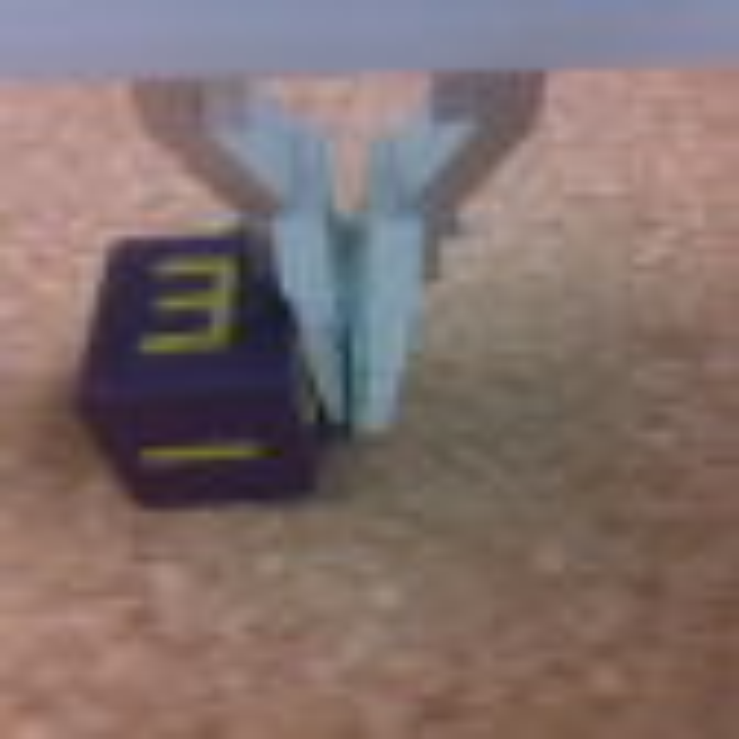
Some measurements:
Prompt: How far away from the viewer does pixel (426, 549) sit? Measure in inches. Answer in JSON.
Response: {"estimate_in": 6.5}

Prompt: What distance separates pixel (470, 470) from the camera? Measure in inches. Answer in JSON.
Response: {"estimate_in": 6.9}

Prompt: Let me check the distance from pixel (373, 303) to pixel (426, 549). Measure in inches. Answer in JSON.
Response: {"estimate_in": 1.8}

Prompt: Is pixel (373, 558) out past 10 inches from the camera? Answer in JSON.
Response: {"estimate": false}

